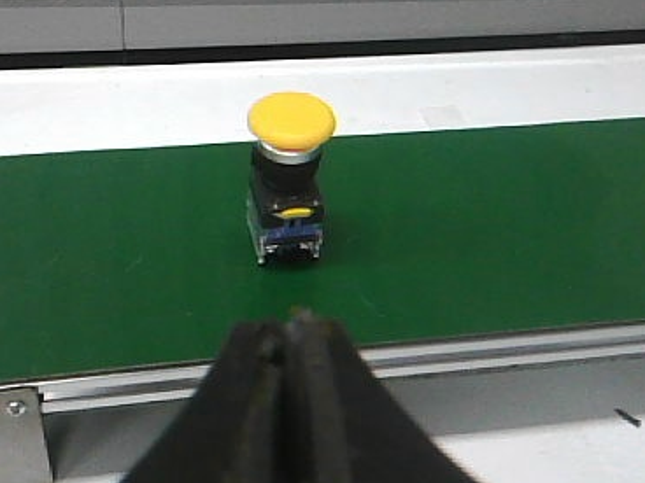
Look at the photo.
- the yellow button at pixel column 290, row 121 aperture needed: 4 cm.
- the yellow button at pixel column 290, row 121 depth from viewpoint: 37 cm.
